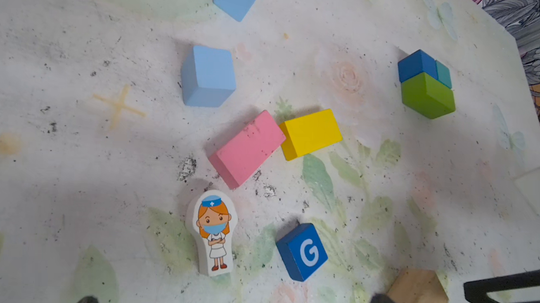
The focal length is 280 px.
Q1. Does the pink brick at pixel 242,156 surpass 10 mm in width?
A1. Yes.

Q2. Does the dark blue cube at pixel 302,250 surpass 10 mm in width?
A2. Yes.

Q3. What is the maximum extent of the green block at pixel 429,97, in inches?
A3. 2.7 in.

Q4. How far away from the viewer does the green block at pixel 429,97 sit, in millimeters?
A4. 330 mm.

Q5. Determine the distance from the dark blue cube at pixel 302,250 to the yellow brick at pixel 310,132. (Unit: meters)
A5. 0.094 m.

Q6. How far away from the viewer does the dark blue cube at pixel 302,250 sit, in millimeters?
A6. 207 mm.

